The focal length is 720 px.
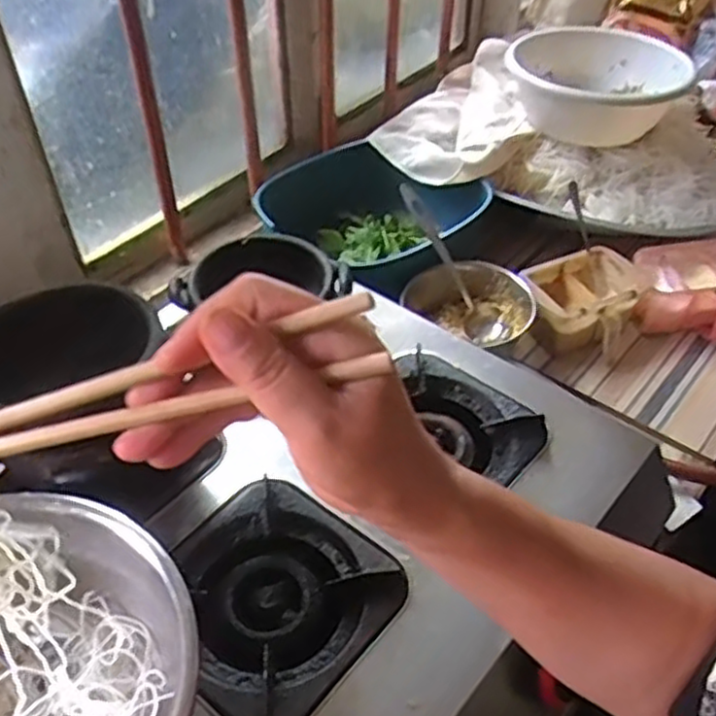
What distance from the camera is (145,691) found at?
474 mm

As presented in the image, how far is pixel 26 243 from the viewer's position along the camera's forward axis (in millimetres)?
753

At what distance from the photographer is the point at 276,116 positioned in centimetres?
109.9

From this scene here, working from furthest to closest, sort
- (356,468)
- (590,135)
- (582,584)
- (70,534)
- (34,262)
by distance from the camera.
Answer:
(590,135)
(34,262)
(70,534)
(582,584)
(356,468)

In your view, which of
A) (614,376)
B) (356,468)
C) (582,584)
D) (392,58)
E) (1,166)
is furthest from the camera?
(392,58)

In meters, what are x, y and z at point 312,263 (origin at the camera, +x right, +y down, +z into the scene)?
(-0.049, -0.100, 0.793)

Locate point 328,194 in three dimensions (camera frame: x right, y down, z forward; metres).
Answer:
(-0.046, -0.254, 1.161)

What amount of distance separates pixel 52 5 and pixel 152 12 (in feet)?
0.412

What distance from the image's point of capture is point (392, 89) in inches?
49.06

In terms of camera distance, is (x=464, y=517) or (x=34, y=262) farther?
(x=34, y=262)

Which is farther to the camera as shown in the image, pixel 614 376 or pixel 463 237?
pixel 463 237

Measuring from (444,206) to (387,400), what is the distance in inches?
32.65

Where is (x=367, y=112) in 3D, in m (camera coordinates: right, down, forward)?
(0.016, -0.407, 1.246)

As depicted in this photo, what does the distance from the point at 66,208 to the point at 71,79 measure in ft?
0.459

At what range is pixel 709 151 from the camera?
109.7 centimetres

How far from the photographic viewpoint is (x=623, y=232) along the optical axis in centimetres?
99.1

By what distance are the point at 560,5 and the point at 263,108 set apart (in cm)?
80.1

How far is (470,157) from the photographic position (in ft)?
3.406

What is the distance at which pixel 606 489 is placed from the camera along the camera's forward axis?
68.6 centimetres

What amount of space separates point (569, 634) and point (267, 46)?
0.929m

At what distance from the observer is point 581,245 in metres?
0.992

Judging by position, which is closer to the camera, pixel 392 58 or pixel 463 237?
pixel 463 237
